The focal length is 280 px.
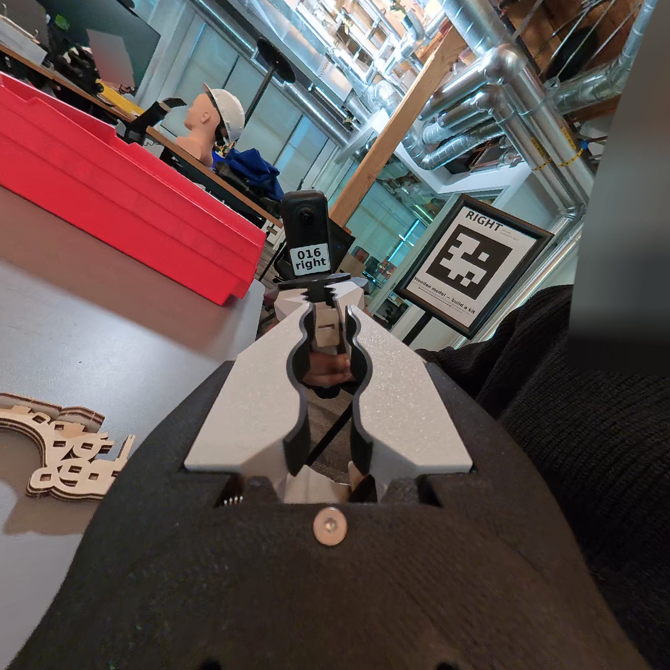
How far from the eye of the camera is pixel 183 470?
0.06 metres

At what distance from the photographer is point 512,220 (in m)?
0.70

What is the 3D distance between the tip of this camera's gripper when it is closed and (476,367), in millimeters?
319

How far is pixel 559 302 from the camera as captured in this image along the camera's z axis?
1.051ft

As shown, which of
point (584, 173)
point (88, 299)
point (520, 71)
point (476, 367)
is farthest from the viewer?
point (584, 173)

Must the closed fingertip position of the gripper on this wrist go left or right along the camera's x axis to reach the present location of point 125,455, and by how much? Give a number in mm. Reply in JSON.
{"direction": "left", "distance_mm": 108}

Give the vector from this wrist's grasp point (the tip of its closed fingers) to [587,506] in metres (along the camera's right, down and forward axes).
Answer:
(0.172, 0.132, 0.040)

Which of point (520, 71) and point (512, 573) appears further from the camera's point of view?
point (520, 71)

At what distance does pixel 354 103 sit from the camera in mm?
4419

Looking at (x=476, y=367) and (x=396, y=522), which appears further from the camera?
(x=476, y=367)

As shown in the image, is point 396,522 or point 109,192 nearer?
point 396,522

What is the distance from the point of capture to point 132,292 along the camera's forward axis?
0.957ft

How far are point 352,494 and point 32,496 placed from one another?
284 mm

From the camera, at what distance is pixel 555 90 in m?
1.96

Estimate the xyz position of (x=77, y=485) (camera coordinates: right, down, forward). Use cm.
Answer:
(-11.4, 6.6, 12.4)

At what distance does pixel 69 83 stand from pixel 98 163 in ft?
10.25

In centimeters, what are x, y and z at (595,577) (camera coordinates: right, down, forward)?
(16.4, 15.3, 17.7)

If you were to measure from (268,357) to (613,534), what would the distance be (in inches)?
9.67

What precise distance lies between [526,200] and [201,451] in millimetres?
3599

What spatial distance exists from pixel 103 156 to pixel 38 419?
0.30m

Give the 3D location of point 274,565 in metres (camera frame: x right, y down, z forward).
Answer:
(-0.010, 0.037, 0.045)

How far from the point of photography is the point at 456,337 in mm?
3130

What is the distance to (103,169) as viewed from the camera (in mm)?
303

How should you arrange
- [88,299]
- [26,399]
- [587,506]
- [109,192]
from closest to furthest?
[26,399] → [587,506] → [88,299] → [109,192]

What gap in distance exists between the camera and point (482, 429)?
73mm

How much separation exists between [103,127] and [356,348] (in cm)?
57.0

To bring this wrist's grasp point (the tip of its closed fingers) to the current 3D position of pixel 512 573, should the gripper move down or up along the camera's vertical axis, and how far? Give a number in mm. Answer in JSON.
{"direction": "down", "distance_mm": 52}
